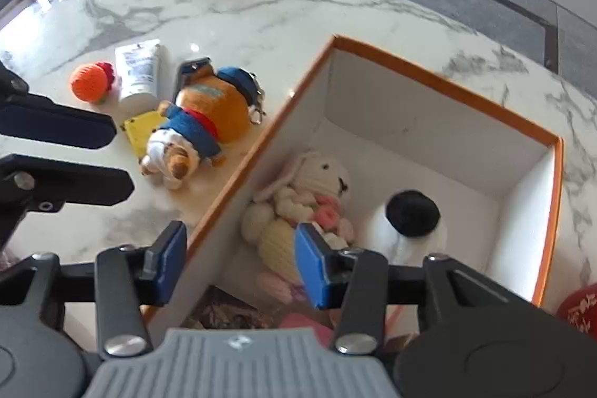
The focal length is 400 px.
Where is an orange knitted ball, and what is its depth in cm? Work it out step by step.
Pixel: (91, 82)
Opposite edges: (88, 63), (97, 105)
Size in the image = sqrt((97 - 88)**2 + (105 - 63)**2) = 43 px
Actual size ~ 4.6 cm
Depth = focal length * actual size / size in the image = 400 * 4.6 / 43 = 42.8 cm
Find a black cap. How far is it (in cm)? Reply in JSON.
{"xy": [411, 211], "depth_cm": 23.6}
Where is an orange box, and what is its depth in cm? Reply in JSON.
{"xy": [449, 92], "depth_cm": 27.9}
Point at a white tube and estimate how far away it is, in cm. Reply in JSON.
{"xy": [140, 73], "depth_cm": 41.8}
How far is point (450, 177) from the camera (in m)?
0.35
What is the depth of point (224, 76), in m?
0.37
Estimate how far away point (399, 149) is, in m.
0.36
